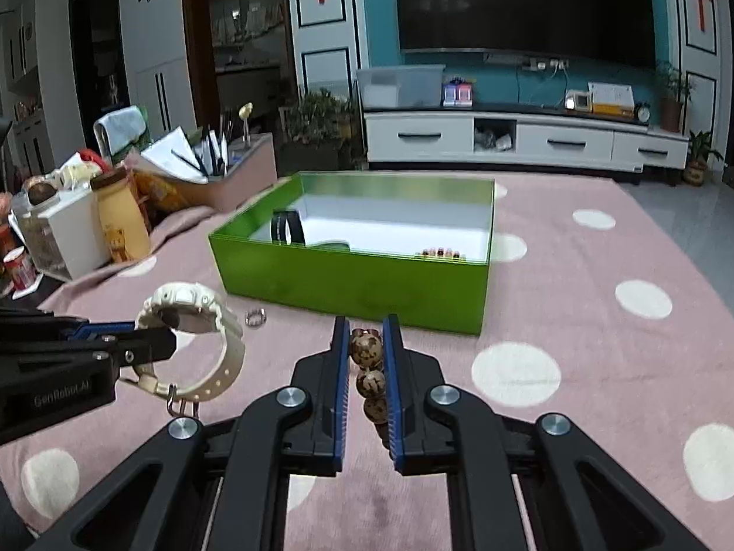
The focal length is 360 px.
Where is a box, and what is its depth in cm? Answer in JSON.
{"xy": [391, 217], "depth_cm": 50.0}
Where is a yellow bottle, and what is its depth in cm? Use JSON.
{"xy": [121, 217], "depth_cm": 43.7}
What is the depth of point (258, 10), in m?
3.576
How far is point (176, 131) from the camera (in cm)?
65.0
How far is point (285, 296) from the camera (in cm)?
35.0
